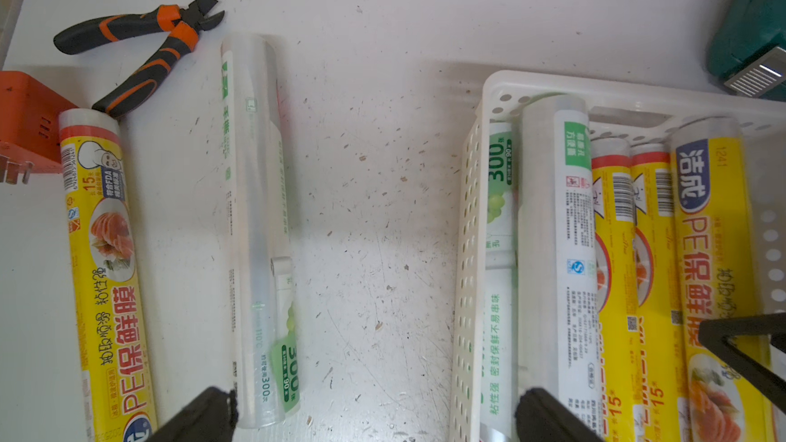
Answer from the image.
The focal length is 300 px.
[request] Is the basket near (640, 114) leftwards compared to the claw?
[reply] no
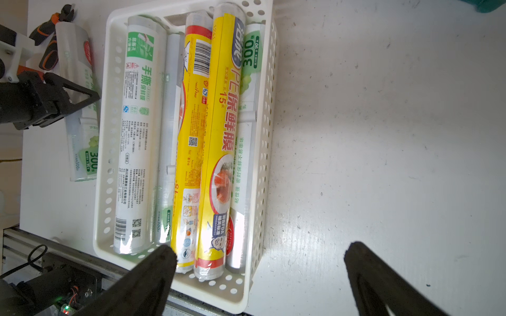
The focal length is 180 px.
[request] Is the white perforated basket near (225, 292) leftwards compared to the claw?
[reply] yes
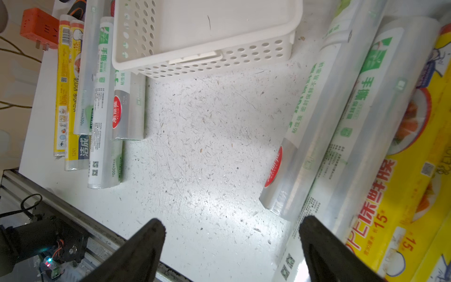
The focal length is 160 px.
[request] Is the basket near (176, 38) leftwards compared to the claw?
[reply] yes
